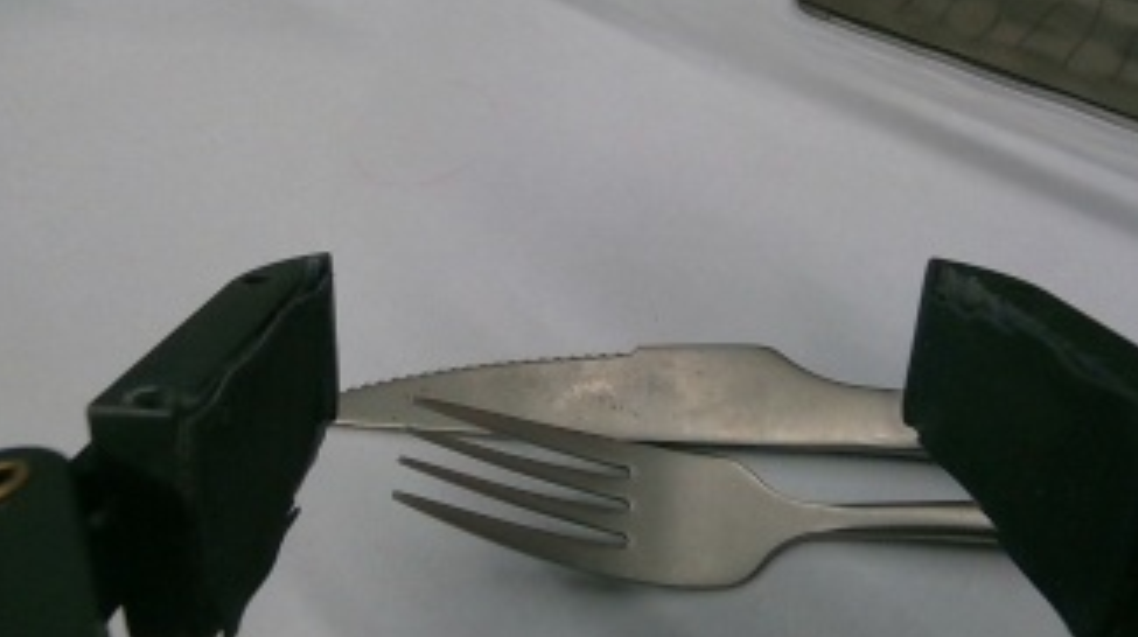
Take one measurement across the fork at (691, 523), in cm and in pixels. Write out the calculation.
Physical span ≈ 2.2 cm
Edge pixels: (679, 586), (705, 455)
Apparent span = √((705 − 679)² + (586 − 455)²) = 134 px
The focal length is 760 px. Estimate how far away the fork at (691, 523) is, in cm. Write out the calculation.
Depth = focal length × physical span / apparent span = 760 × 2.2 / 134 = 12.5 cm
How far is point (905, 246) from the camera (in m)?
0.156
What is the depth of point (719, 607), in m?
0.119
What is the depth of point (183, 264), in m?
0.181
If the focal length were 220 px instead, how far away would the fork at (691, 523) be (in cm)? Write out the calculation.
Depth = focal length × physical span / apparent span = 220 × 2.2 / 134 = 3.6 cm
